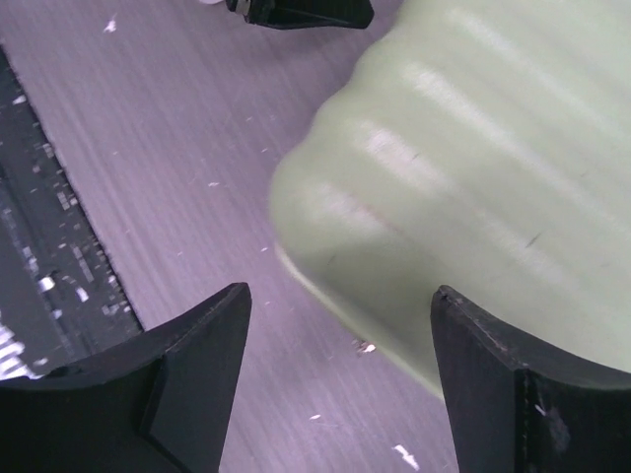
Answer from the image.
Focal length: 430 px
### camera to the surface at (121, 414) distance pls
Approx. 68 mm

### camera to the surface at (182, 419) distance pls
Approx. 92 mm

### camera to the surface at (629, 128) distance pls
Approx. 156 mm

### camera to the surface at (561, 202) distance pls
Approx. 155 mm

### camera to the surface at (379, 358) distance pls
Approx. 385 mm

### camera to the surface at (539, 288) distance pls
Approx. 150 mm

